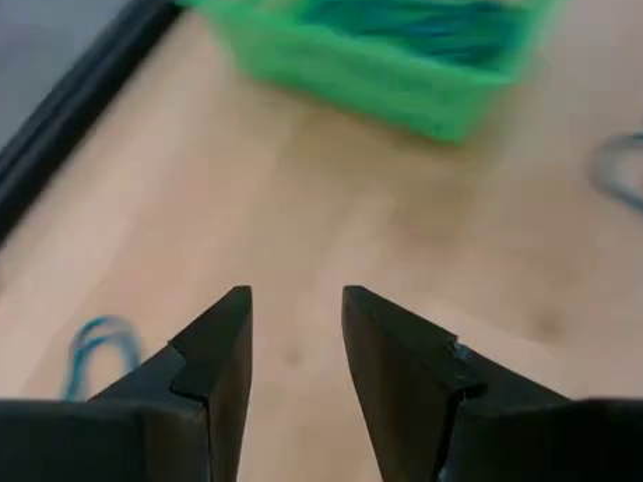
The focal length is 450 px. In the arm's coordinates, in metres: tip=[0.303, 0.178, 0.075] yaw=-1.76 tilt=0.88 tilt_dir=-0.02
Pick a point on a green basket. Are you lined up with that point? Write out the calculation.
Green basket: pixel (428, 92)
Going straight down, the gripper lands at: (323, 382)
Gap right in the picture ~ 0.052 m
Gap up in the picture ~ 0.102 m
Picture right, in the arm's axes = (cos(yaw), sin(yaw)) = (cos(-1.76), sin(-1.76)) = (-0.188, -0.982)
Picture up, in the arm's axes = (-sin(yaw), cos(yaw)) = (0.982, -0.188)
Move = gap right * picture right + gap up * picture up = 0.052 * (-0.188, -0.982) + 0.102 * (0.982, -0.188) = (0.090, -0.070) m
Target = tip + move = (0.303, 0.178) + (0.090, -0.070) = (0.393, 0.108) m
Distance to move = sqrt(0.090**2 + (-0.070)**2) = 0.114 m
Lined up (within 0.02 m)? 0.114 >= 0.02, so no
